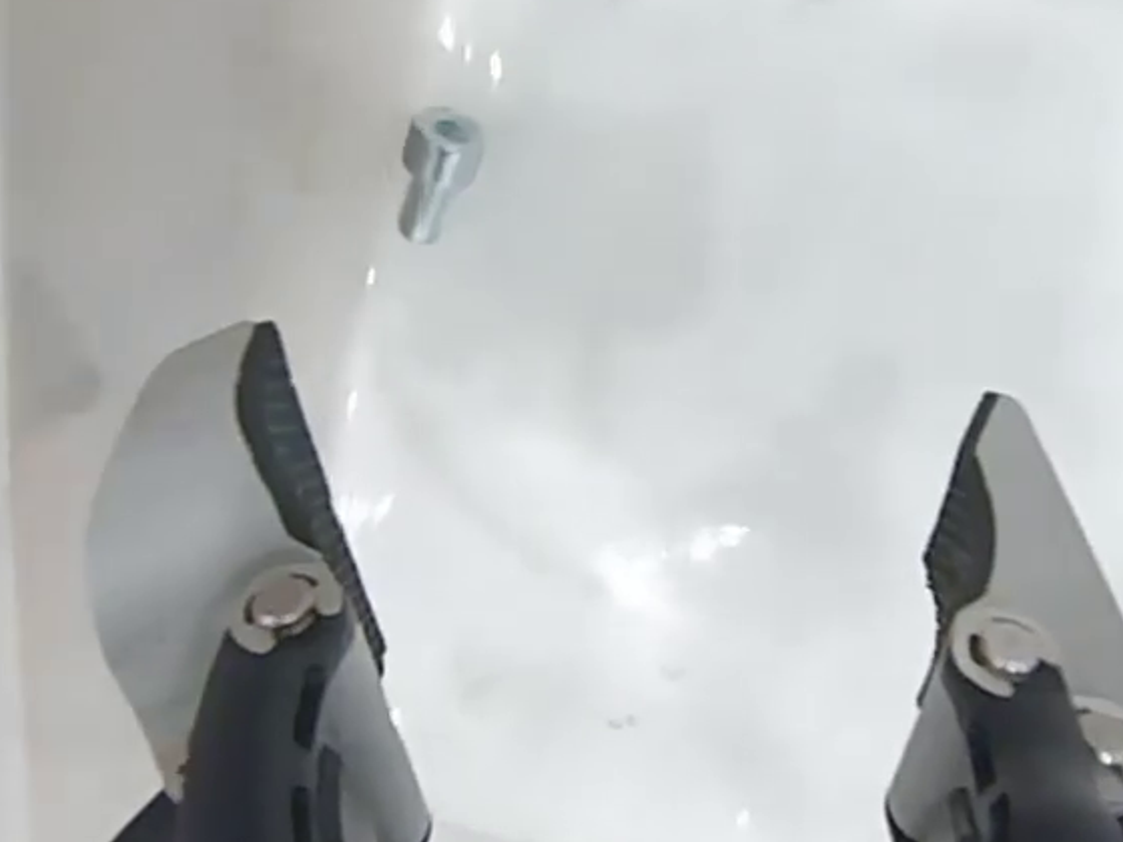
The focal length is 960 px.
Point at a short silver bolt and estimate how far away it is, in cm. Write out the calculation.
Location: (442, 147)
Endpoints: (435, 238), (446, 108)
Size in the image = √((446 − 435)² + (238 − 108)²) = 130 px
Real size ≈ 2.3 cm
Depth = focal length × real size ÷ size in the image = 960 × 2.3 ÷ 130 = 17.0 cm
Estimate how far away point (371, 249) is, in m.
0.177
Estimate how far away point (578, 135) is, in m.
0.163
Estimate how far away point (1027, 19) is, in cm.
14.7
